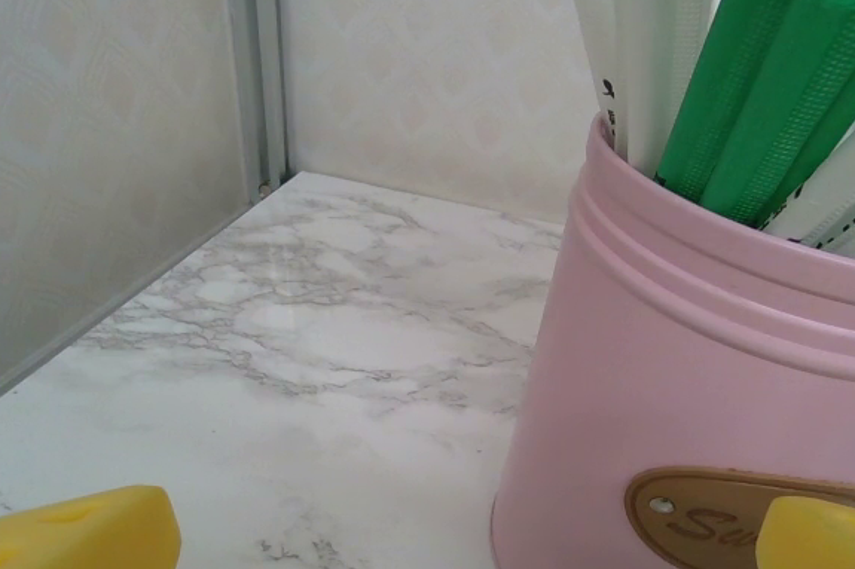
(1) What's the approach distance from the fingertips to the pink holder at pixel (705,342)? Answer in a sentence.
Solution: Counting only the direction the gripper points, the pink holder at pixel (705,342) is ahead of the jaw tips by 0.033 m.
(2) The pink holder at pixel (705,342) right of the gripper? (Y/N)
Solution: Y
